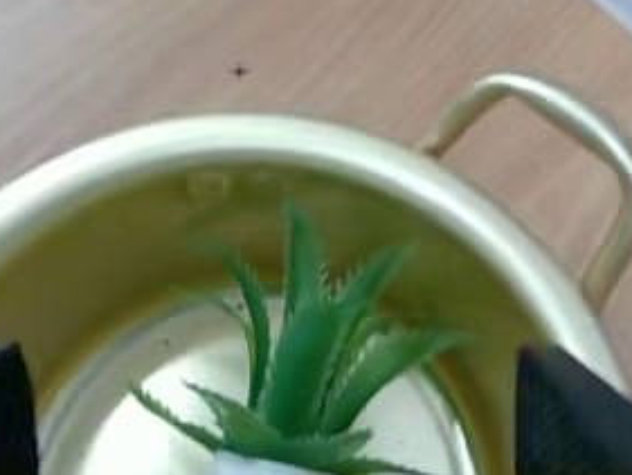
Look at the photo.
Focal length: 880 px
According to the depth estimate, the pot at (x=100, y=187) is 19.8 cm from the camera.
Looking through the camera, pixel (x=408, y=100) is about 28.8 cm away.
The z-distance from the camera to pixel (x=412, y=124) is 28.5 cm.
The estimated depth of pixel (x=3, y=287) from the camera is 20.0 cm.
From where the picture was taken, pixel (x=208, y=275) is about 24.8 cm away.
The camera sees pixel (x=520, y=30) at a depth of 30.0 cm.
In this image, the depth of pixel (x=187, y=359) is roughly 25.1 cm.
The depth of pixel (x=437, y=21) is 30.0 cm.
